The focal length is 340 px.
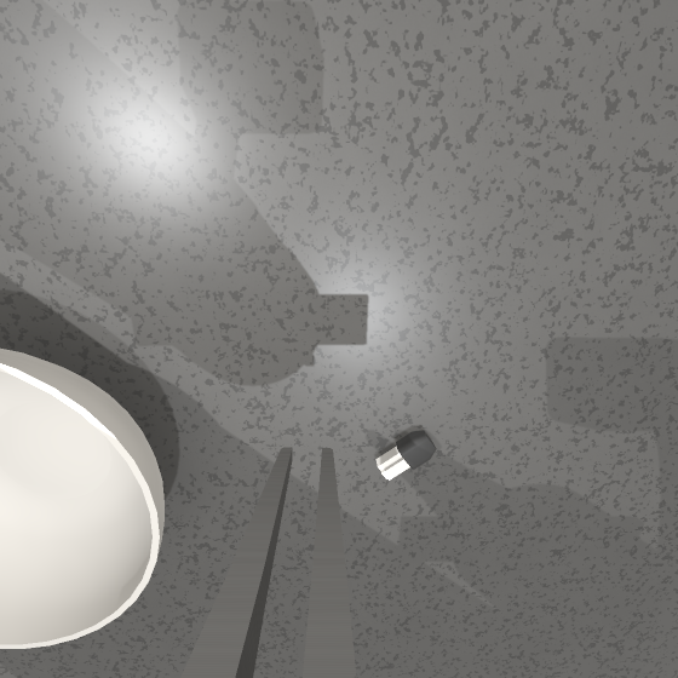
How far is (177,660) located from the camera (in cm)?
24.2

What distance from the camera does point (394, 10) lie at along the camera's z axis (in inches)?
5.41

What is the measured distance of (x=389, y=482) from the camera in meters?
0.205

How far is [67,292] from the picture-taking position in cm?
16.4

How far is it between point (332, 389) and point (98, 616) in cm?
15.4

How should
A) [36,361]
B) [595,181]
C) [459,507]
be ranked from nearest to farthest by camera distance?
[36,361] → [595,181] → [459,507]

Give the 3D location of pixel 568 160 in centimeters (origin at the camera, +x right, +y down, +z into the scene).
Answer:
(10.4, -8.1, 15.7)

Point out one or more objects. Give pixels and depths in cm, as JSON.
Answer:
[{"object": "plug", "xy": [407, 454], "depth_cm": 18.6}, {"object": "bowl", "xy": [70, 505], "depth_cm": 19.5}]

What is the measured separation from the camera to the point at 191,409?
0.185m

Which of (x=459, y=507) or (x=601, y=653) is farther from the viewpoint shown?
(x=601, y=653)

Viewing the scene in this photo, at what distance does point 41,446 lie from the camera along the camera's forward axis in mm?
183

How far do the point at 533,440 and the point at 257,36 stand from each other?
0.240m

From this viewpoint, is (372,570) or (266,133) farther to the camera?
(372,570)

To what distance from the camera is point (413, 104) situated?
14.8cm

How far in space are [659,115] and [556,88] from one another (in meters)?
0.050

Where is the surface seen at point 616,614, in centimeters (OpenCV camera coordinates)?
(20.0, 19.9, 24.8)

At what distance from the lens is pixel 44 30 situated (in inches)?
5.29

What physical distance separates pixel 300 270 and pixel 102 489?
0.166 m
